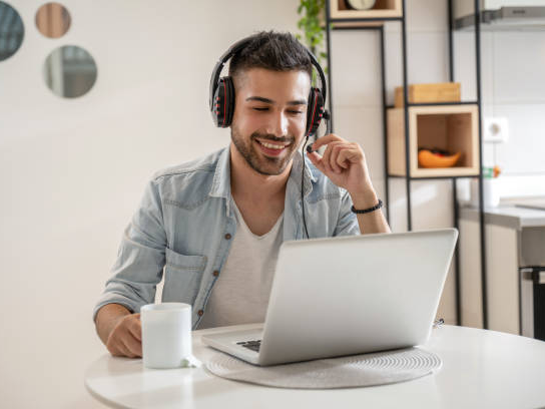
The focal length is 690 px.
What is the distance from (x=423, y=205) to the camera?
302 centimetres

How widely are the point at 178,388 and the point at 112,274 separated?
64 cm

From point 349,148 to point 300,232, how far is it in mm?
257

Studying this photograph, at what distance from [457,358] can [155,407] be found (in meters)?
0.53

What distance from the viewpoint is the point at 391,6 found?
2703mm

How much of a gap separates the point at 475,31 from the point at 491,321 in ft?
3.84

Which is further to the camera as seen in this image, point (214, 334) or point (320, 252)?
point (214, 334)

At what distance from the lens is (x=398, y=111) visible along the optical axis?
9.26 ft

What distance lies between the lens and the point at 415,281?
111cm

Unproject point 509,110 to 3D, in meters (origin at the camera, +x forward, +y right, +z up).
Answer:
(3.04, 1.04, 0.41)

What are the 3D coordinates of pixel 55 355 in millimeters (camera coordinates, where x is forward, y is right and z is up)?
(2839, -889, -618)

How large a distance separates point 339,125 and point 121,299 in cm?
168

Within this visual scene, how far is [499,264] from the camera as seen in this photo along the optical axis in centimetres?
269

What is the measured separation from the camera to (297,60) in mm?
1732

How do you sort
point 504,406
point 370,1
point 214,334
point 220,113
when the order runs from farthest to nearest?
point 370,1, point 220,113, point 214,334, point 504,406

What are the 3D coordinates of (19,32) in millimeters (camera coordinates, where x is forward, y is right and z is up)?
(2743, -1002, 681)

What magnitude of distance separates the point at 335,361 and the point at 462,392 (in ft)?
0.76

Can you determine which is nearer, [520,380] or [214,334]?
[520,380]

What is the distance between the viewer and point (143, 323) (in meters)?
1.15

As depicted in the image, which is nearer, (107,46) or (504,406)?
(504,406)

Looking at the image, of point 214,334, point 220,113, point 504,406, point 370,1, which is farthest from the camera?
point 370,1

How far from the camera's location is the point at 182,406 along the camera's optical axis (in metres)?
0.95

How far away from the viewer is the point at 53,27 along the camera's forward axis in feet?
9.05
